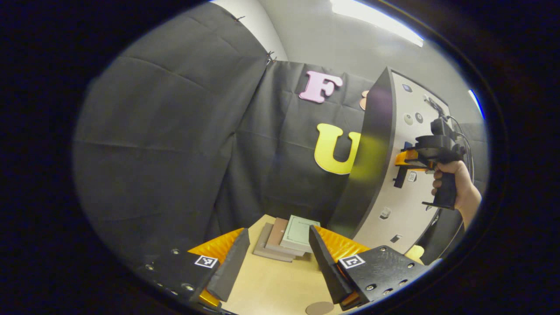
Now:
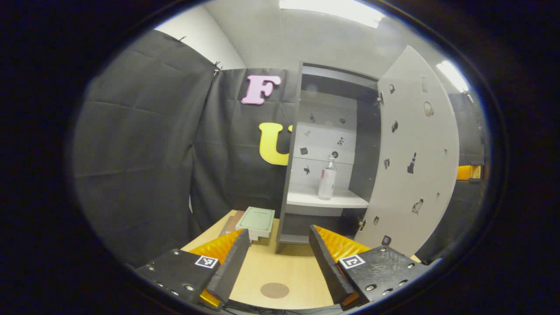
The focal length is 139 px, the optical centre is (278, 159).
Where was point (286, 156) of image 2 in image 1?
[343, 165]
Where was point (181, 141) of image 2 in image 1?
[223, 126]
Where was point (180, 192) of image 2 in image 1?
[208, 186]
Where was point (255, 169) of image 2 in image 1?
[304, 174]
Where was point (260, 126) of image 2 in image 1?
[319, 126]
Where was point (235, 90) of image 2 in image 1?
[292, 83]
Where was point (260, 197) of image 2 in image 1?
[303, 206]
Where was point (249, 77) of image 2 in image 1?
[308, 72]
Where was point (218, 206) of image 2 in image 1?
[249, 208]
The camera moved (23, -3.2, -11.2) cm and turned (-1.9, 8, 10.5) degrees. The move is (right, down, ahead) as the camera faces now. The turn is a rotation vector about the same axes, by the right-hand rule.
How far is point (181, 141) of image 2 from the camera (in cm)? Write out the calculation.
Same point in image 1: (223, 126)
Lens distortion: too large to triangulate
Depth ≈ 85.3 cm
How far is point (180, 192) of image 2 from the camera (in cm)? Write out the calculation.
Same point in image 1: (208, 186)
Lens distortion: too large to triangulate
Depth ≈ 82.8 cm
